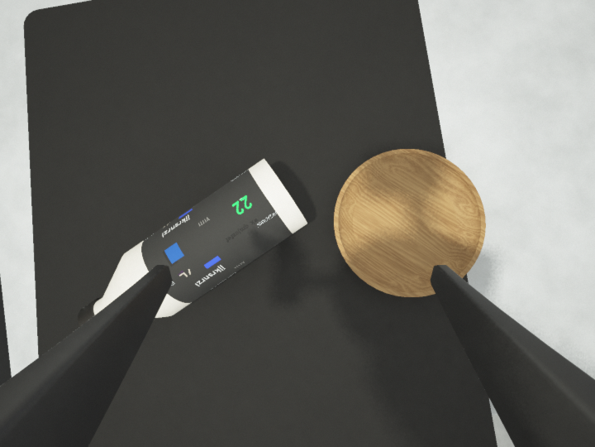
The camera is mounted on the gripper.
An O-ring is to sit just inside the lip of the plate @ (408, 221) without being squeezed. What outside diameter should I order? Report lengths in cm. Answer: about 12.2 centimetres
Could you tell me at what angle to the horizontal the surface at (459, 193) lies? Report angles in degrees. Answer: about 33 deg
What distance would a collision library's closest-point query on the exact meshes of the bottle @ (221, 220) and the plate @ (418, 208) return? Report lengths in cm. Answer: about 2.5 centimetres
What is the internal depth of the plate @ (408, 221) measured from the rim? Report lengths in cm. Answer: about 1.2 centimetres
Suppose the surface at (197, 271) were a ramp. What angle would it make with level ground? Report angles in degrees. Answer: about 34 deg
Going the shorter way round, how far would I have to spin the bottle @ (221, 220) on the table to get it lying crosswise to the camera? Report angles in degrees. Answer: about 34 deg
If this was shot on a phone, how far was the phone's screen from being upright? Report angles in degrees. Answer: about 84 deg
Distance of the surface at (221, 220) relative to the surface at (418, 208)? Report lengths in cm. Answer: about 17.5 centimetres
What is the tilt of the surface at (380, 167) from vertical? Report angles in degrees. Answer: about 56 deg
